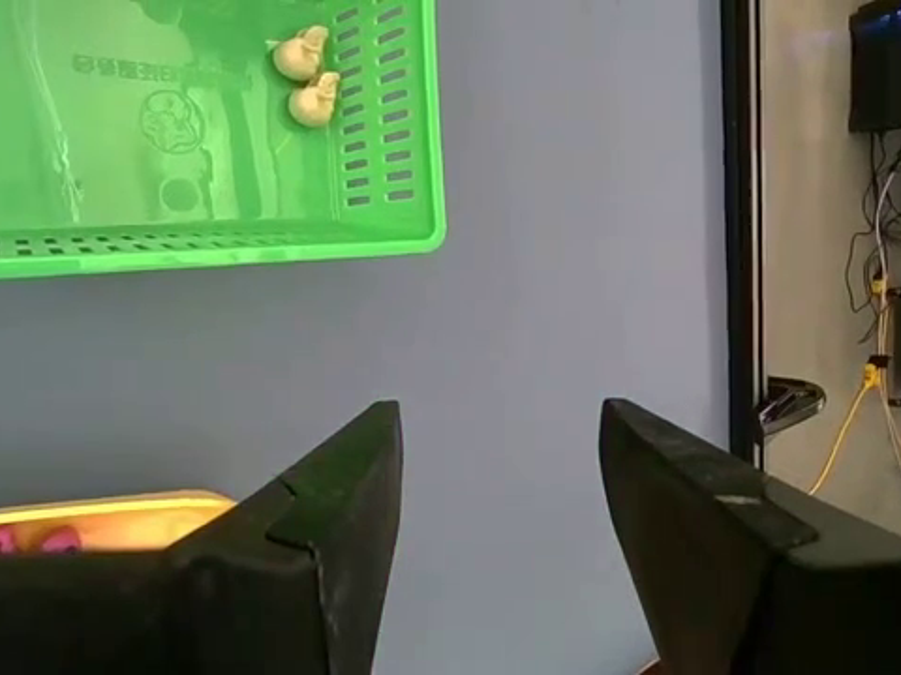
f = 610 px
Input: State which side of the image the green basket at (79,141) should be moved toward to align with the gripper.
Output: Right
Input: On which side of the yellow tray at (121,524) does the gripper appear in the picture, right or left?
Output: Right
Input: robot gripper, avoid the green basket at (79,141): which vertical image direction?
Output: Down
